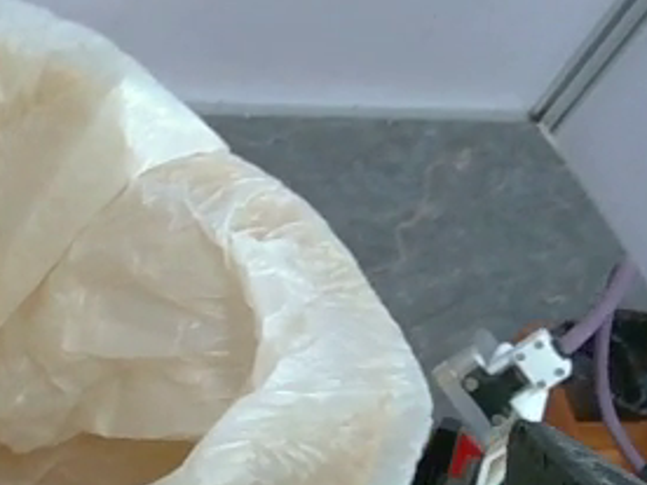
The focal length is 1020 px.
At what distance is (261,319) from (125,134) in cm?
9.0

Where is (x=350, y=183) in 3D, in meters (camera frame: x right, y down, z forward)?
(0.021, -0.050, 0.915)

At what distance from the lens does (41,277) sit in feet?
1.407

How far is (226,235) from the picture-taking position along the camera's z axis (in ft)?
1.230

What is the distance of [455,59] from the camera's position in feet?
3.372

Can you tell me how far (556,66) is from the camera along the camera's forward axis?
110.2cm

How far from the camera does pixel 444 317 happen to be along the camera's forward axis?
85.5 cm

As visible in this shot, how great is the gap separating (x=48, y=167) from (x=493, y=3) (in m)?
0.669

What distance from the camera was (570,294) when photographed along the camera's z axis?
949mm

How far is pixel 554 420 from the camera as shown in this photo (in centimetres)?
77.5

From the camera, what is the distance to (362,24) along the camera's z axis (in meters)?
0.931

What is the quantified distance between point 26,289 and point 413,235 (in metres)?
0.516

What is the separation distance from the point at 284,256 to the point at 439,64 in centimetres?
68.0

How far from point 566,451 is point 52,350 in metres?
0.340

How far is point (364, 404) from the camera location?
34.3 cm

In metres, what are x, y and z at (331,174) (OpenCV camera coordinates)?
(0.005, -0.059, 0.914)

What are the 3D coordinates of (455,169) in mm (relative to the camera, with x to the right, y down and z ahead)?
(124, -68, 997)
